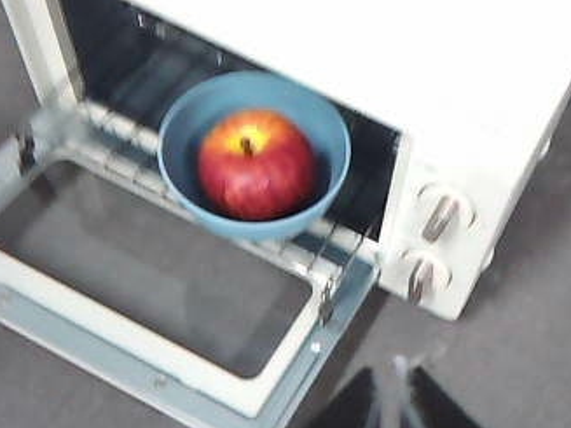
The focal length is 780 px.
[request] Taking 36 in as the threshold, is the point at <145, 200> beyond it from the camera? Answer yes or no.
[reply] no
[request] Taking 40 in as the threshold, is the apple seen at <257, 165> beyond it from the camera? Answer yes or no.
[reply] no
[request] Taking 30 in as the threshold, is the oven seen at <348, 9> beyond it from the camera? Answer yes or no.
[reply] no
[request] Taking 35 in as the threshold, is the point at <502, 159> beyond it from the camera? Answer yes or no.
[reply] no
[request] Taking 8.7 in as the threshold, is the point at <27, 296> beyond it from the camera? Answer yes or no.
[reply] yes
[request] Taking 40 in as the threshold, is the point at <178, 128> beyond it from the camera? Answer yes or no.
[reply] no
